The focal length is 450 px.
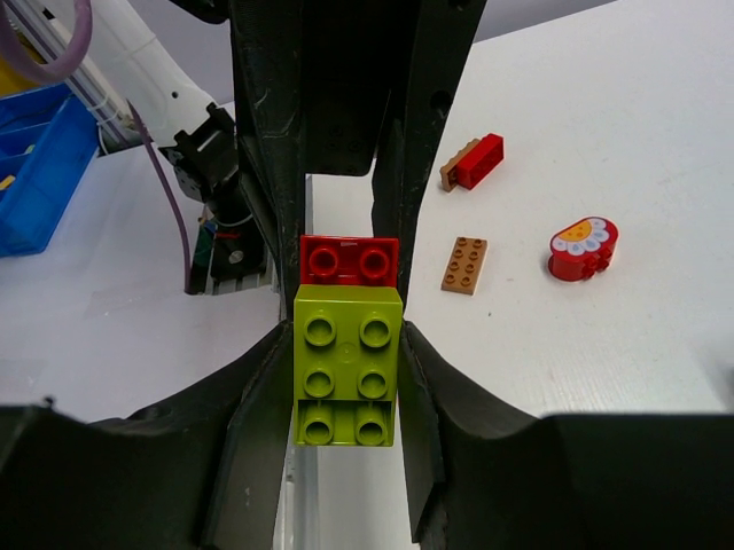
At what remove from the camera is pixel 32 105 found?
0.792 metres

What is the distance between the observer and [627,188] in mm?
467

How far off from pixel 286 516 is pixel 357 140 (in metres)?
0.314

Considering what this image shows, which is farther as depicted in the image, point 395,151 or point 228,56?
point 228,56

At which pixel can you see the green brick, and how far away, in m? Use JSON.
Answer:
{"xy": [348, 372], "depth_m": 0.134}

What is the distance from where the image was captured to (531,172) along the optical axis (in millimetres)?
515

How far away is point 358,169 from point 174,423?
0.164m

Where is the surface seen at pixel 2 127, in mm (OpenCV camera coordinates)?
(-667, -282, 814)

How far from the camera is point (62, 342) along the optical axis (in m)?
0.554

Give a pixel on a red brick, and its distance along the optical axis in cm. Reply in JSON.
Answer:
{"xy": [476, 160], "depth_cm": 50.9}

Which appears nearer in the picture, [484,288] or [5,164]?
[484,288]

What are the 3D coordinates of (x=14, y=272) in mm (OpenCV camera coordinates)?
(-531, -14, 668)

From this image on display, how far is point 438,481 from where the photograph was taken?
6.6 cm

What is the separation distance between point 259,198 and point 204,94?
340mm

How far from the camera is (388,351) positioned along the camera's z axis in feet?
0.438

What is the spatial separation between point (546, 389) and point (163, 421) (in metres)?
0.360

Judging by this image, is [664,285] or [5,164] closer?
[664,285]

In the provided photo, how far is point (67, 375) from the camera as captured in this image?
1.709ft

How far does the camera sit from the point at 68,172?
0.736 metres
